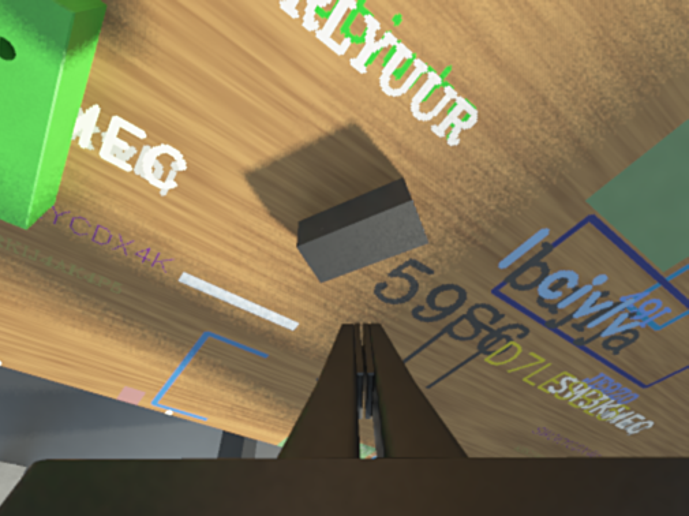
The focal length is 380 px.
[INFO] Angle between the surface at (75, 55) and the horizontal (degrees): 90 degrees
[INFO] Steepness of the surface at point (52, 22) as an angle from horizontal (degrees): 0 degrees
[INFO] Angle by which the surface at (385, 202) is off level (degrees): 89 degrees
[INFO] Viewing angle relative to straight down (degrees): 38 degrees
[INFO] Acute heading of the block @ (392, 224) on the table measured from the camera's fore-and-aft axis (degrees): 69 degrees
